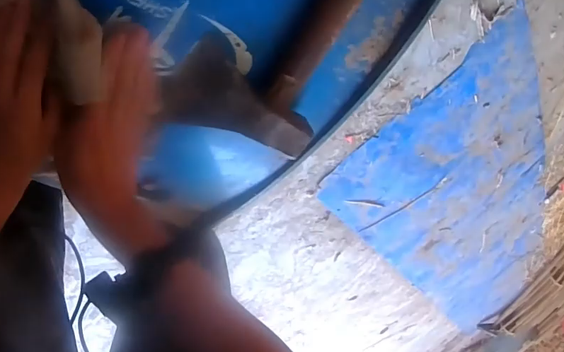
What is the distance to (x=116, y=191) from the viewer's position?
1.211 feet

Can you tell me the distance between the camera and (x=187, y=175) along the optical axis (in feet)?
2.394

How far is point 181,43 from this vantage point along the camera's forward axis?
0.361 m

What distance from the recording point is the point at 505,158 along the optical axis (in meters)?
1.992

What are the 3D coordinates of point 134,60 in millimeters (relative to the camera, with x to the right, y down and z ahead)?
(-123, -97, 344)

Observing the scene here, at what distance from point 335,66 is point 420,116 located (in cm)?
109.4

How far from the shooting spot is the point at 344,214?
5.395 ft

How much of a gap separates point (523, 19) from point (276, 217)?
1.174 m

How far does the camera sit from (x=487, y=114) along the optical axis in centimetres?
165.4

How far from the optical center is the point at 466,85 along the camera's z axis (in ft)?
4.774

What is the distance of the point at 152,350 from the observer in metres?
0.383

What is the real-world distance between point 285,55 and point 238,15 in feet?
0.200

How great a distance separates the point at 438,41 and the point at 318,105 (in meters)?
0.982

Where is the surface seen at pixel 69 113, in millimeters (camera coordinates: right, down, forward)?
(-180, -52, 337)

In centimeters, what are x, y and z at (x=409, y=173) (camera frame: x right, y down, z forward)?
(49.5, -0.3, 164.1)

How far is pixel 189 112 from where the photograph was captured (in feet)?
1.303
